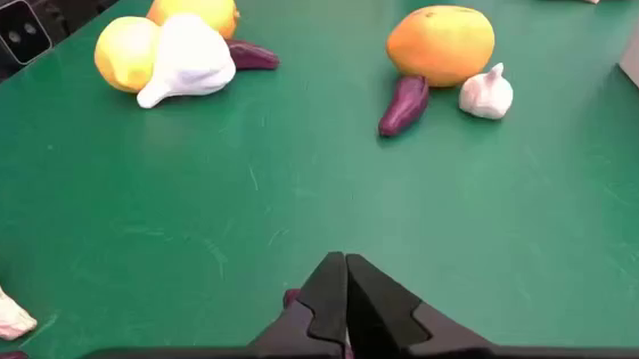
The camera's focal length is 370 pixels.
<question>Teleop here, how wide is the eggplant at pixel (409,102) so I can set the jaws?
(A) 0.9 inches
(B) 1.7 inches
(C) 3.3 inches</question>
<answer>(A) 0.9 inches</answer>
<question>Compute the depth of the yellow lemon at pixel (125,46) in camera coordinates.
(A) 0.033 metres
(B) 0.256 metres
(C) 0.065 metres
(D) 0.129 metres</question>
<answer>(B) 0.256 metres</answer>
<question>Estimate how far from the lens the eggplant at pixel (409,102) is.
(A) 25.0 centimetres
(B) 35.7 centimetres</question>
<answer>(A) 25.0 centimetres</answer>
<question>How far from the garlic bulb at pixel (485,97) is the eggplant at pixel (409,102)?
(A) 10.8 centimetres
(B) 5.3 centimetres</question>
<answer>(B) 5.3 centimetres</answer>
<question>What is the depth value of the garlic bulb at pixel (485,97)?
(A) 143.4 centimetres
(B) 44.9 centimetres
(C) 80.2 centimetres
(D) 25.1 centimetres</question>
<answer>(D) 25.1 centimetres</answer>
